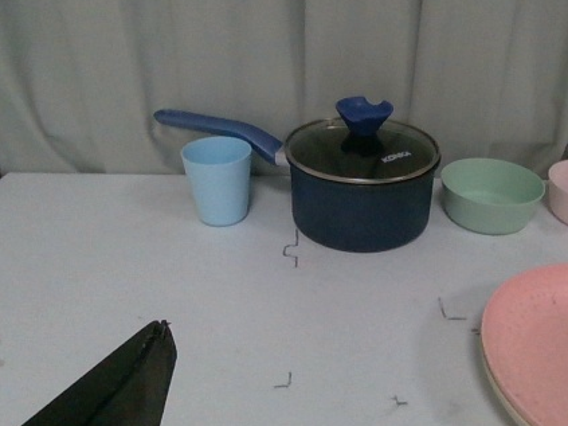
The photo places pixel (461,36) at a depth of 58 cm.
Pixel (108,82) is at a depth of 64 cm.
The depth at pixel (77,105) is 67 cm.
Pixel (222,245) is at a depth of 59 cm.
